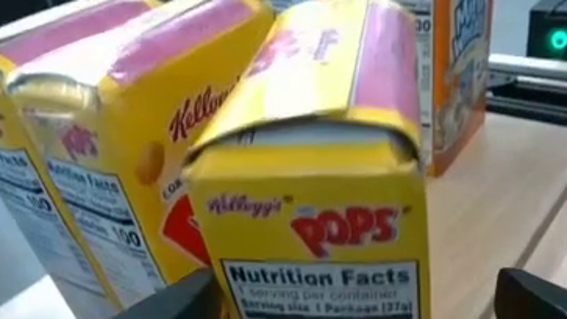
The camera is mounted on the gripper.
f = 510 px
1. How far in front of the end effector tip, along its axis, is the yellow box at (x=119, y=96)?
0.025 m or so.
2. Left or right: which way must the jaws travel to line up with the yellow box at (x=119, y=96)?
That's left.
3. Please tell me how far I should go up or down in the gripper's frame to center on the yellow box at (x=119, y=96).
I'd say 0.038 m up.
